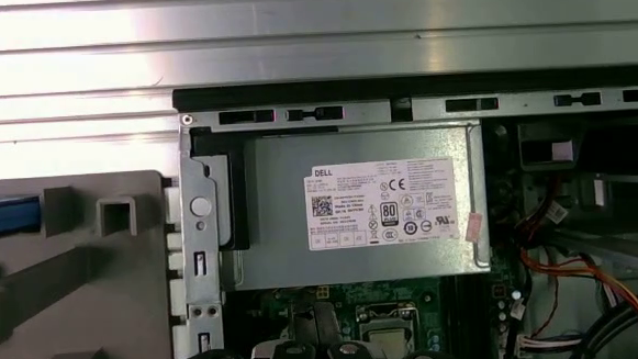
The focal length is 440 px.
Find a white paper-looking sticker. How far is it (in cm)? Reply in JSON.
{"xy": [379, 202], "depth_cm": 22.1}
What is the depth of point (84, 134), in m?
0.375
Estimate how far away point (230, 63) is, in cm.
38.0
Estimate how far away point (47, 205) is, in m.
0.333
